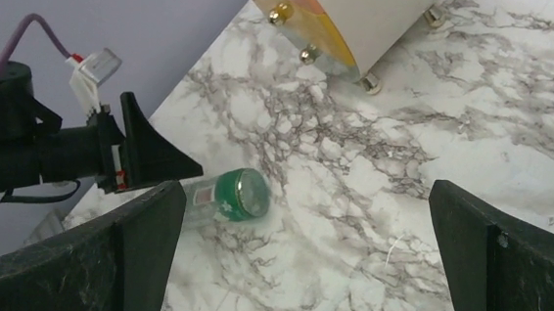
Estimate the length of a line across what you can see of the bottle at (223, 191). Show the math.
Physical size ≈ 5.6 cm
Edges: (221, 175), (228, 221)
Size in pixels = √((228 - 221)² + (221 - 175)²) = 47 px
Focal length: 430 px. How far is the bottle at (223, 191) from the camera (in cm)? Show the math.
Depth = focal length · physical size / size in pixels = 430 · 5.6 / 47 = 51.2 cm
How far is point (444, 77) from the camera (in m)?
0.525
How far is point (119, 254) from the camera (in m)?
0.101
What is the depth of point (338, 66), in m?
0.521
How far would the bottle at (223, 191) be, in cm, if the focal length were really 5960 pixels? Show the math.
Depth = focal length · physical size / size in pixels = 5960 · 5.6 / 47 = 710.1 cm
